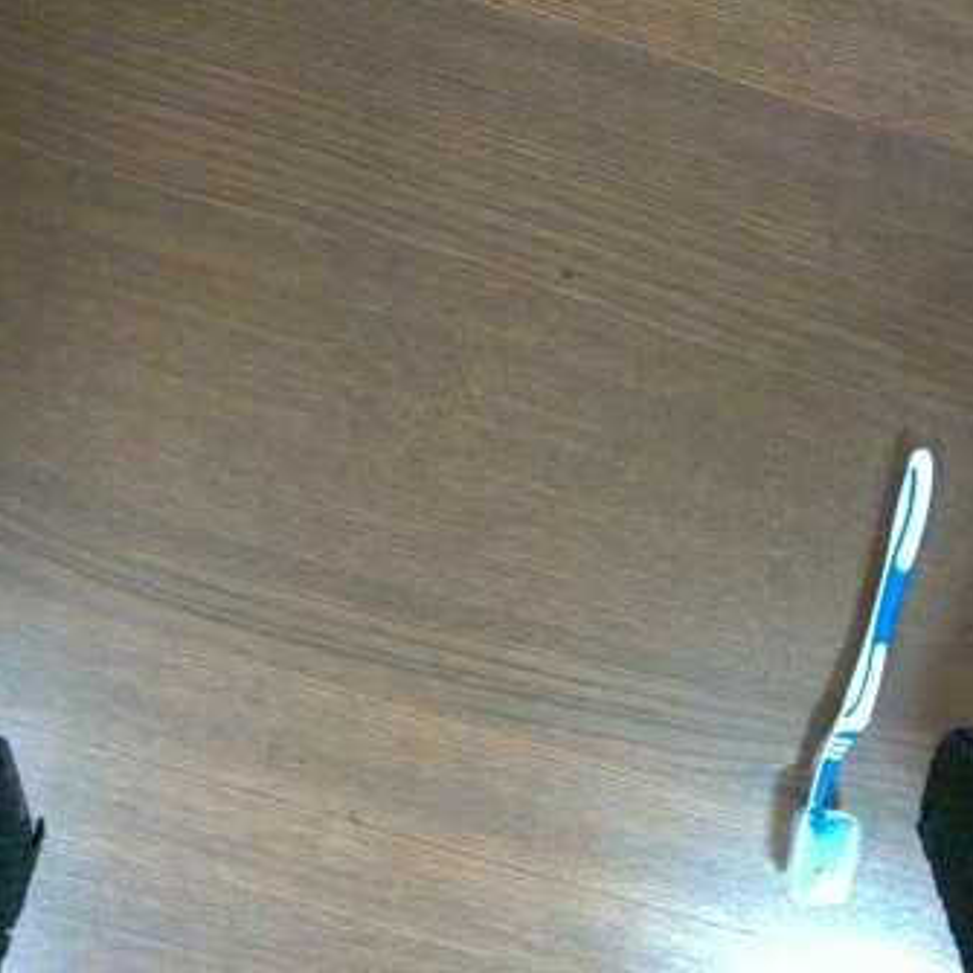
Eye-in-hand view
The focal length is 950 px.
the blue-and-white toothbrush lateral side:
right
end effector to the blue-and-white toothbrush axial (m):
0.206
